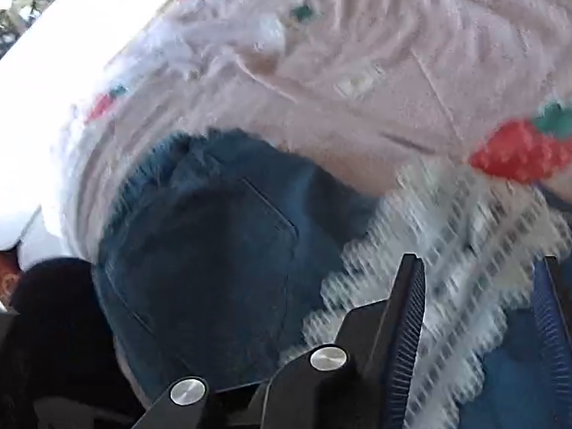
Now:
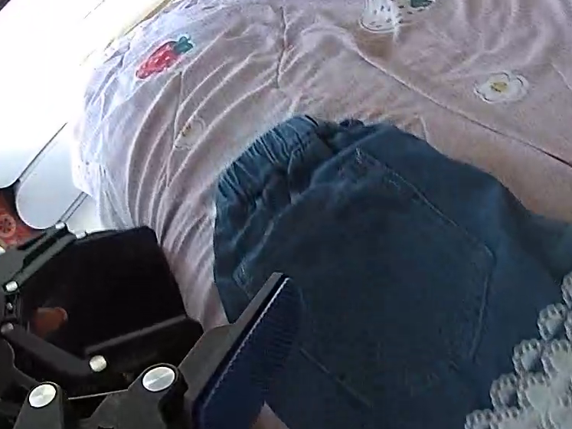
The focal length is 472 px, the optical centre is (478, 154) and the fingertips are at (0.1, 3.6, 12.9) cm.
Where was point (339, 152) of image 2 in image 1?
[186, 157]
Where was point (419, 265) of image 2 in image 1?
[242, 249]
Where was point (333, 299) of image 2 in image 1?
[172, 285]
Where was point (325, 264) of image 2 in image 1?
[165, 255]
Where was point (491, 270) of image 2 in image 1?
[294, 247]
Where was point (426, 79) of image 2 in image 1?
[300, 85]
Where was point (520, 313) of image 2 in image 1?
[312, 287]
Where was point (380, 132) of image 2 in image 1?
[222, 136]
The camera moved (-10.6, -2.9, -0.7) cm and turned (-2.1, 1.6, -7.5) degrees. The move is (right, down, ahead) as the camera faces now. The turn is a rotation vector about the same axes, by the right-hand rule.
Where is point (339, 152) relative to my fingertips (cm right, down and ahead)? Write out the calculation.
In image 1: (186, 157)
Lens distortion: too large to triangulate
Depth by eye ≈ 25.2 cm
Right of the camera ≈ -7.7 cm
Down from the camera ≈ -0.1 cm
Offset = (right, down, depth) - fingertips = (-7.7, -0.1, 25.2) - (0.1, 3.6, 12.9) = (-7.8, -3.7, 12.3) cm
Would the fingertips close on that exact spot? no
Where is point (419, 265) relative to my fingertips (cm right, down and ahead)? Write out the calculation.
In image 1: (242, 249)
Lens distortion: too large to triangulate
Depth by eye ≈ 22.7 cm
Right of the camera ≈ -2.9 cm
Down from the camera ≈ 5.5 cm
Offset = (right, down, depth) - fingertips = (-2.9, 5.5, 22.7) - (0.1, 3.6, 12.9) = (-3.0, 1.9, 9.8) cm
Would the fingertips close on that exact spot? no
